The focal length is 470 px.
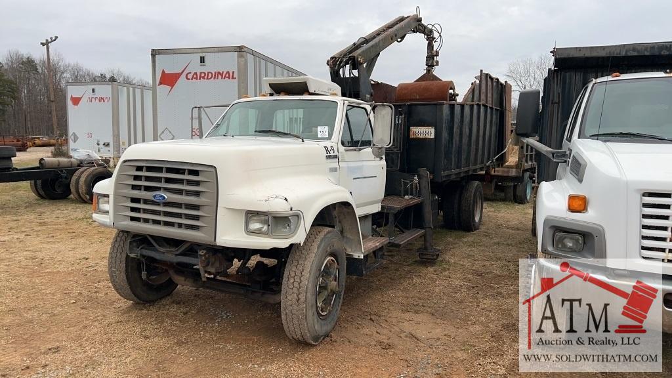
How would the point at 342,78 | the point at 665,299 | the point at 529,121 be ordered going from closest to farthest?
1. the point at 665,299
2. the point at 529,121
3. the point at 342,78

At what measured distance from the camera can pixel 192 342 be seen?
4047 mm

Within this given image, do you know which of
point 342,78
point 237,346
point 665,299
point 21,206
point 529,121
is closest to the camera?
point 665,299

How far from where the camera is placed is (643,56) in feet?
18.5

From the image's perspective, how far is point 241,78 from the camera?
1041 centimetres

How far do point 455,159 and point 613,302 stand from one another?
4704 millimetres

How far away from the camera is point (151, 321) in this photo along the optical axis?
176 inches

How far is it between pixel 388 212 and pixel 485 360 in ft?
7.88

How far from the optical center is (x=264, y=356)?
3766 millimetres

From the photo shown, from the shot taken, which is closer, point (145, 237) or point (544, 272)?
point (544, 272)

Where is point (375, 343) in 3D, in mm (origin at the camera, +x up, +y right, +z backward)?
(-1341, 345, -4039)

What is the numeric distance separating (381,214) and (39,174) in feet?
29.2

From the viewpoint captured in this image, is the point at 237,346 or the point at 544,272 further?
the point at 237,346

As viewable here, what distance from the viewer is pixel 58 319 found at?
4461mm

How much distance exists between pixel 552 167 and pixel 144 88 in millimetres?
16585

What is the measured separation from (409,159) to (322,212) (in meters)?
3.16

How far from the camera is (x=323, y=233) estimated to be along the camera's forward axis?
3939 mm

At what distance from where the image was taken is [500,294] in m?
5.30

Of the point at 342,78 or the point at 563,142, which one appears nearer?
the point at 563,142

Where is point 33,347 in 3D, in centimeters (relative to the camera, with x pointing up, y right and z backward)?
(-132, -251, -387)

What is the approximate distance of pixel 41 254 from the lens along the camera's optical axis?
6.79 m

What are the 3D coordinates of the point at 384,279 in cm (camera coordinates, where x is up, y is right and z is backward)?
(-116, 62, -596)

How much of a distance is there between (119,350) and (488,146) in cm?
796
